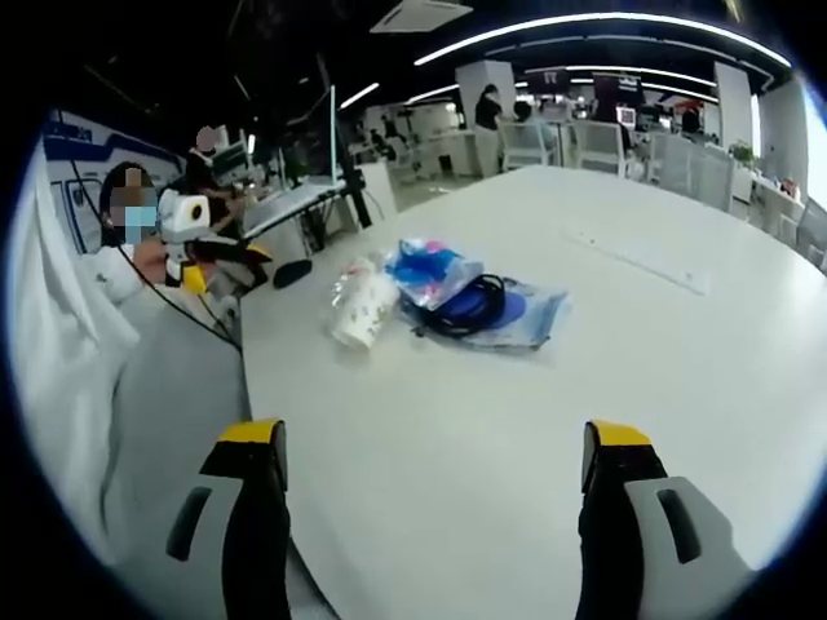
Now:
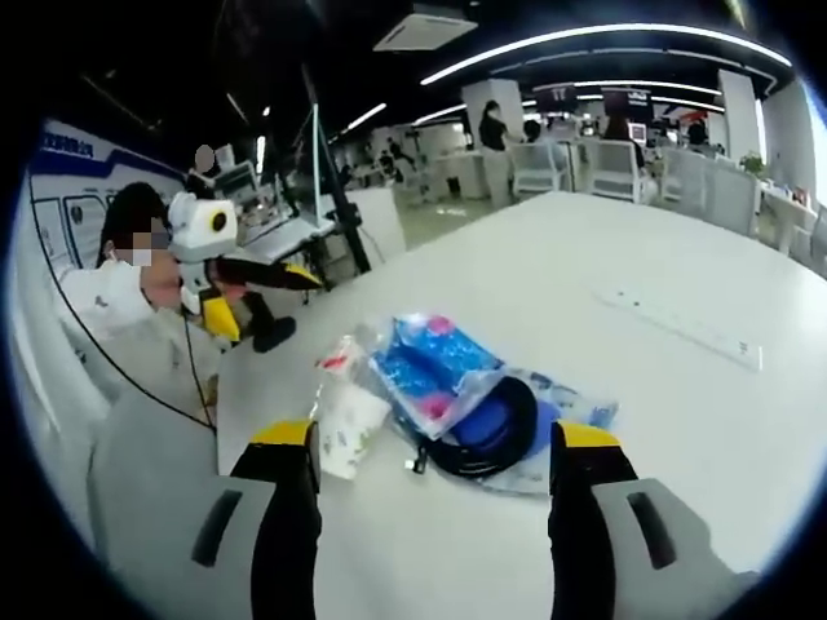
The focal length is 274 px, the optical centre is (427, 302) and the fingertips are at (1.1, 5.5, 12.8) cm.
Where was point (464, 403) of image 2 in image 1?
[452, 285]
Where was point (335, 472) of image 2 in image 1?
[358, 336]
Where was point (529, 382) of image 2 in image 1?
[501, 283]
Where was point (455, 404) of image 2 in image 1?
[445, 285]
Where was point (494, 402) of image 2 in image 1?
[474, 289]
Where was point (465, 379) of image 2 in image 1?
[453, 265]
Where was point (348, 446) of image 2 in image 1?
[368, 316]
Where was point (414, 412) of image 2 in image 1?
[415, 295]
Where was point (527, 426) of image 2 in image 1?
[498, 303]
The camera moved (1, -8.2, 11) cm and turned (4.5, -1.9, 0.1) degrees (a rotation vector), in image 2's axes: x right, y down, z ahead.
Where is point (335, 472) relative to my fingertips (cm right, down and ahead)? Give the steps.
Same point in image 1: (358, 336)
Lens distortion: too large to triangulate
Depth by eye ≈ 19.1 cm
Right of the camera ≈ -7.8 cm
Down from the camera ≈ 14.5 cm
Offset = (right, down, depth) - fingertips = (-7.8, 14.5, 19.1) - (1.1, 5.5, 12.8) = (-8.9, 9.0, 6.3) cm
Between the fingers? no
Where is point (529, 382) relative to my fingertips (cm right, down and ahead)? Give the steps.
Same point in image 1: (501, 283)
Lens distortion: too large to triangulate
Depth by eye ≈ 26.1 cm
Right of the camera ≈ 10.6 cm
Down from the camera ≈ 8.3 cm
Offset = (right, down, depth) - fingertips = (10.6, 8.3, 26.1) - (1.1, 5.5, 12.8) = (9.5, 2.8, 13.3) cm
Between the fingers? no
